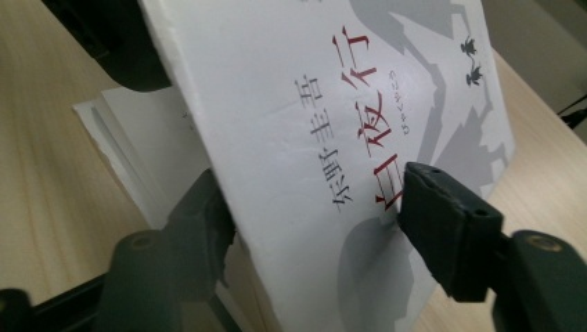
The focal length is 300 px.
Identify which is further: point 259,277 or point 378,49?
point 378,49

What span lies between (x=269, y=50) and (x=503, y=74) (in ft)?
1.336

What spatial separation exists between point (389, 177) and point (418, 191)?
0.050 feet

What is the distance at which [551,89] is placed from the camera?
1.221 m

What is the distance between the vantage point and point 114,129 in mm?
136

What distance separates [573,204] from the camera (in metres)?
0.278

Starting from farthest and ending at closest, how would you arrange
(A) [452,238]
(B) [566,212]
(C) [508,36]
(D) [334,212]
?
(C) [508,36] > (B) [566,212] > (D) [334,212] > (A) [452,238]

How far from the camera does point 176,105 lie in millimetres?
157

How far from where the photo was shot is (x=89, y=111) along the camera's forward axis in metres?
0.136

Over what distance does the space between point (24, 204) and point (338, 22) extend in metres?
0.130

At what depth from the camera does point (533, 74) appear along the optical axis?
1.256 metres

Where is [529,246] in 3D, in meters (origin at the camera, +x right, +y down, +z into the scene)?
(0.048, 0.016, 0.060)

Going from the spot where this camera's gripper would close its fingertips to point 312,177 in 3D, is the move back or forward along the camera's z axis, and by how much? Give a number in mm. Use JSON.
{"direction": "back", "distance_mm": 19}

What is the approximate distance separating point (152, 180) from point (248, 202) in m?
0.081

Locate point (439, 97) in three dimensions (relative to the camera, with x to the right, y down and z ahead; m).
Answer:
(0.071, -0.033, 0.146)

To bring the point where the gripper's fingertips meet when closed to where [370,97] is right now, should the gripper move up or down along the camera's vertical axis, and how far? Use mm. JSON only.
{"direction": "up", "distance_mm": 32}

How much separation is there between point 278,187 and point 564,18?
157.9 cm

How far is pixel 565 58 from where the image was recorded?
3.804 feet

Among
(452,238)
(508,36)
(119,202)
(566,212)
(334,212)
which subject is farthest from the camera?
(508,36)

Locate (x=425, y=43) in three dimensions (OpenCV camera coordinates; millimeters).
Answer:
(62, -57, 140)

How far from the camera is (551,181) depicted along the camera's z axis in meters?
0.283

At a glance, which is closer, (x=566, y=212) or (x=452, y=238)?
(x=452, y=238)

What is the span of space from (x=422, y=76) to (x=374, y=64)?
35mm

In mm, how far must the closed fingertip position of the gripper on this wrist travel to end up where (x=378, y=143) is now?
28

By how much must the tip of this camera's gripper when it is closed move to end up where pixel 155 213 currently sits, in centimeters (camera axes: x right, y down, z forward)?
(-6.6, 1.4, 1.3)

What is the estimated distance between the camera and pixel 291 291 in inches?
3.53

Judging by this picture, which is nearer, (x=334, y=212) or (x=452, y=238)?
(x=452, y=238)
